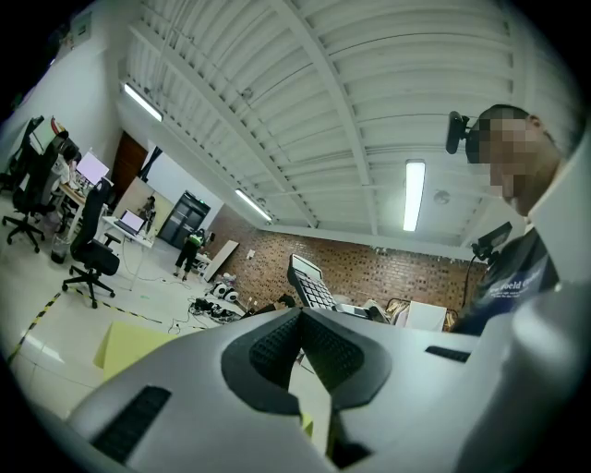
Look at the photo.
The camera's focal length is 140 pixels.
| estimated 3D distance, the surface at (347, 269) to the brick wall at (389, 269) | 2.5 feet. |
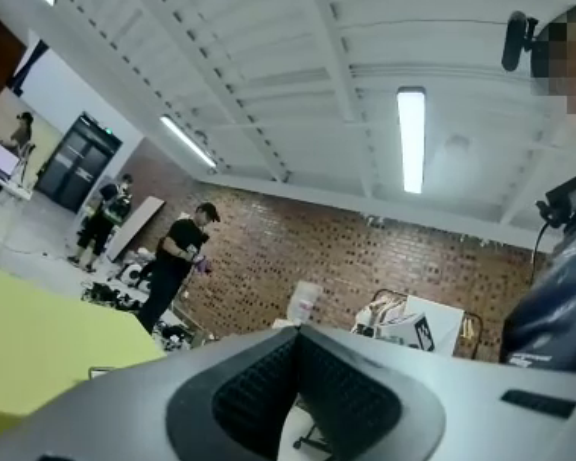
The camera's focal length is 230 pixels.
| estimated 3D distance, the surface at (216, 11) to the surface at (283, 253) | 9.5 feet. |
